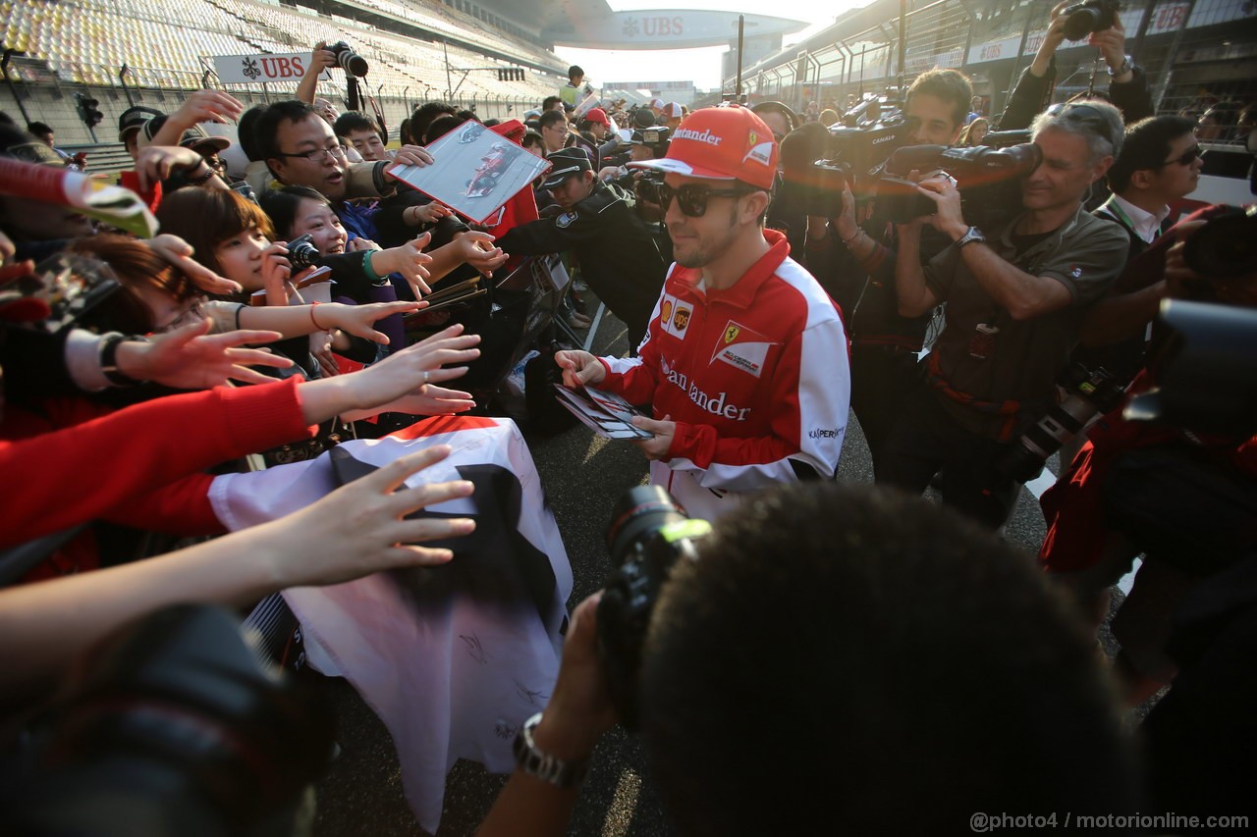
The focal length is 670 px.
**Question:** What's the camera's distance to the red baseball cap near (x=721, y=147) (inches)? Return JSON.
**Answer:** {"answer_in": 39.7}

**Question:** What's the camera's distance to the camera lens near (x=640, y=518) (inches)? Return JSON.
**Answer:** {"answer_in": 22.2}

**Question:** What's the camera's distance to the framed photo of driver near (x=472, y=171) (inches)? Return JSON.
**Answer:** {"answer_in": 54.9}

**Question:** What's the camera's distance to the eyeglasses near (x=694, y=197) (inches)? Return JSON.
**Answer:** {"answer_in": 40.2}

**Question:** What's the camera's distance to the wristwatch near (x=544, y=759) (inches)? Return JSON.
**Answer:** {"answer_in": 21.1}

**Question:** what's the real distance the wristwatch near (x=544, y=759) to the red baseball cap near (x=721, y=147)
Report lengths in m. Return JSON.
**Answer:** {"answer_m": 0.856}

